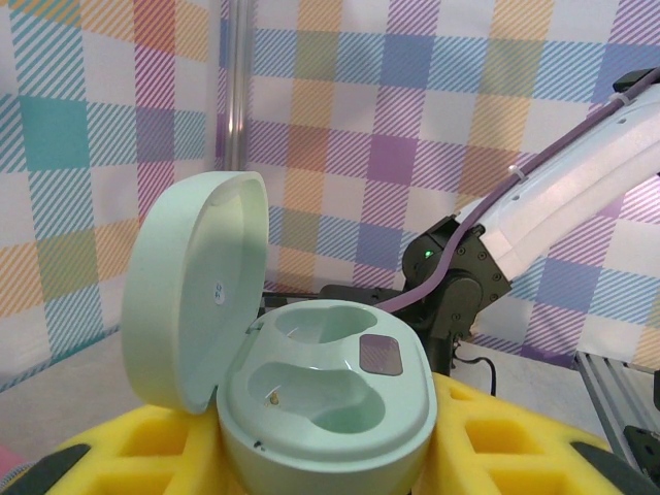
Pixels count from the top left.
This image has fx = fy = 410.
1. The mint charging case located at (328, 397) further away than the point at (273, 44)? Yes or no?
no
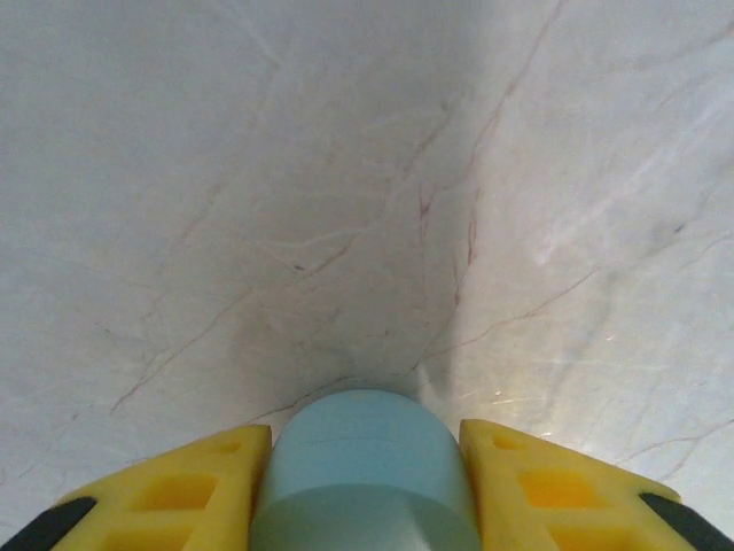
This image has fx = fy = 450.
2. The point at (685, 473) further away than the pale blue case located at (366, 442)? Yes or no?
yes
